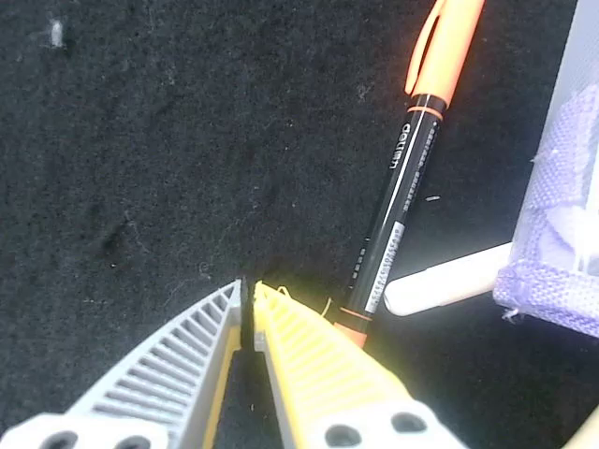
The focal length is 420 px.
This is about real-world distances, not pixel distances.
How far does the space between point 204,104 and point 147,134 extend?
21 millimetres

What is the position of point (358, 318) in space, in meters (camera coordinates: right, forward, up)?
(0.022, 0.132, -0.031)

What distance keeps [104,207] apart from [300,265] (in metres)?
0.067

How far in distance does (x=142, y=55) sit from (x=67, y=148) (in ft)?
0.130

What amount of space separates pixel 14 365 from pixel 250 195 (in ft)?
0.301

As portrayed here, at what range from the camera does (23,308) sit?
0.446ft

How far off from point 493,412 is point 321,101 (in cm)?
11.5

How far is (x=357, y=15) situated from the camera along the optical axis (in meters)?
0.148

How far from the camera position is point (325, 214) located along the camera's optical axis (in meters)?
0.141

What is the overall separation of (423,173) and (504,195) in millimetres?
31

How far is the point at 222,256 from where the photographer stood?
13.8 centimetres

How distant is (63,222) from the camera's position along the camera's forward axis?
0.456 ft

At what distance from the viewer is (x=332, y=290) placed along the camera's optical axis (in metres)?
0.138

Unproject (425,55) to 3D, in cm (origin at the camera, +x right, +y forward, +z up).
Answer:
(4.6, 14.4, 5.5)

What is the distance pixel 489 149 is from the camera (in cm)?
14.5

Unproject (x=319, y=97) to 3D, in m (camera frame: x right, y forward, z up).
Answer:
(0.010, 0.143, 0.041)

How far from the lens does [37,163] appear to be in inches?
5.55

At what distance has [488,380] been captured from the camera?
13.8cm
